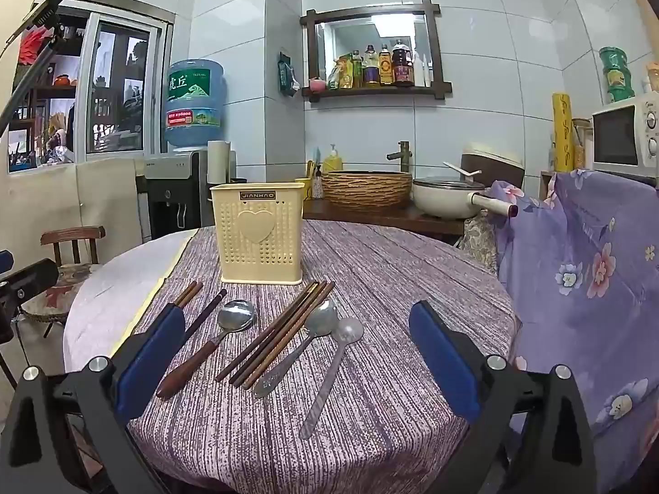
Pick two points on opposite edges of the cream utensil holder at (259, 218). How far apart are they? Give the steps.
Physical span ≈ 13.2 cm
Edges: (216, 233), (301, 233)
Span in the image = 301 − 216 = 85 px
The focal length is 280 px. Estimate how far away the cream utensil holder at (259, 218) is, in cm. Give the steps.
Distance from the camera = focal length × physical span / span in the image = 280 × 13.2 / 85 = 43.5 cm
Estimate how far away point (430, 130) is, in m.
1.193
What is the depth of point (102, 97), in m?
0.943
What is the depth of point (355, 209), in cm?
103.8
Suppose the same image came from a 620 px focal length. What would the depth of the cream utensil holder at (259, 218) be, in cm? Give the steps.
Distance from the camera = focal length × physical span / span in the image = 620 × 13.2 / 85 = 96.3 cm
